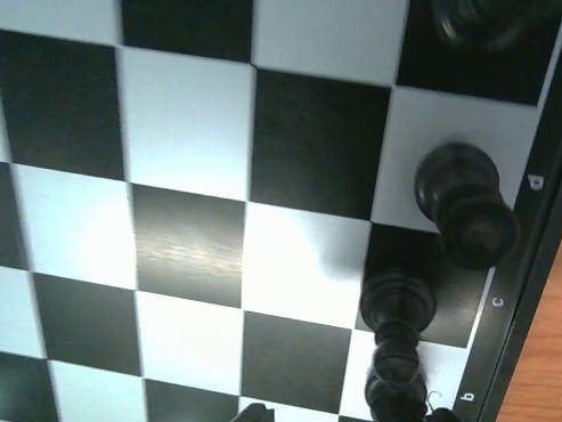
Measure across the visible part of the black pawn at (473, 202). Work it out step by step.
True span ≈ 1.2 cm
Opposite edges: (435, 222), (500, 190)
Span in pixels = sqrt((500 - 435)^2 + (222 - 190)^2) = 72 px
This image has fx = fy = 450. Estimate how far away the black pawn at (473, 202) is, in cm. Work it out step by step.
Depth = focal length * true span / span in pixels = 450 * 1.2 / 72 = 7.5 cm
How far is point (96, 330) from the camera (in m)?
0.135
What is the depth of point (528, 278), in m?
0.113
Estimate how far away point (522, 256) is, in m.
0.111
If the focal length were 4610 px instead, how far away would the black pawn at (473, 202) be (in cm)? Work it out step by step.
Depth = focal length * true span / span in pixels = 4610 * 1.2 / 72 = 76.8 cm
